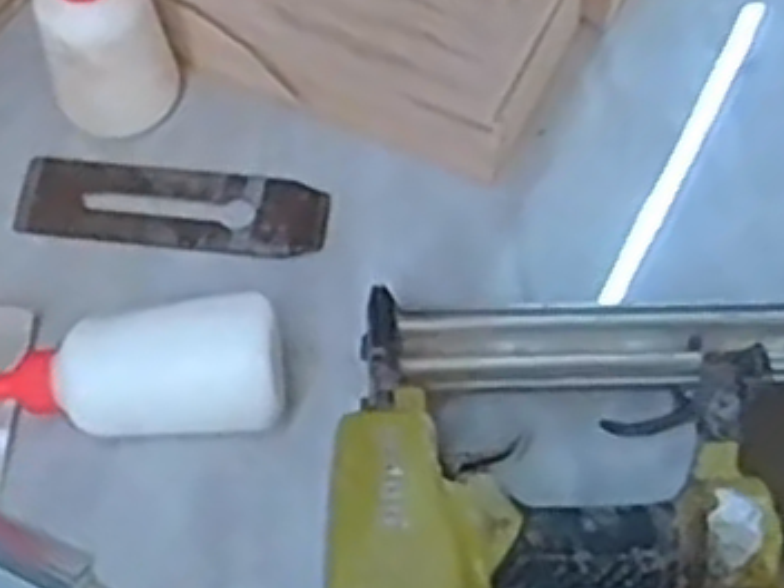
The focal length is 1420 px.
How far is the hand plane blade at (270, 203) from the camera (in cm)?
72.9
